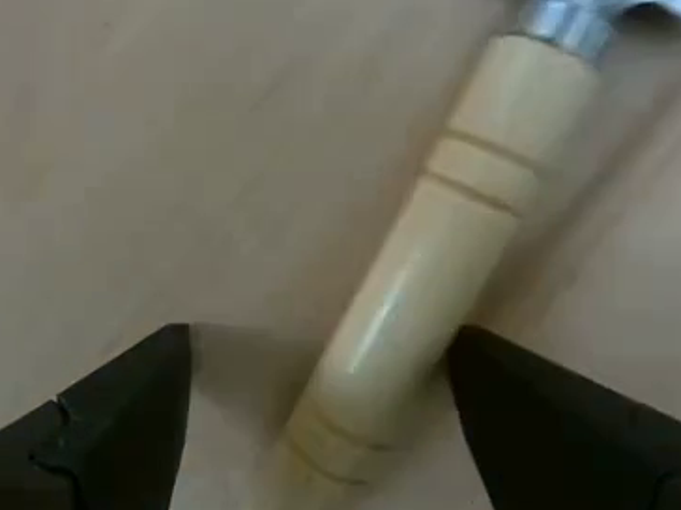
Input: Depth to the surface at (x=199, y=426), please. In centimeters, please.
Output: 12.2
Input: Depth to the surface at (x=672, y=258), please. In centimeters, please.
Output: 12.3
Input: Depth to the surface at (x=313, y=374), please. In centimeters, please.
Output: 11.4
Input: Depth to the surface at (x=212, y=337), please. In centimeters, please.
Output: 11.8
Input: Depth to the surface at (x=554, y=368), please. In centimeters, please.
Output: 9.0
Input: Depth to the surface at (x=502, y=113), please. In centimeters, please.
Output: 10.1
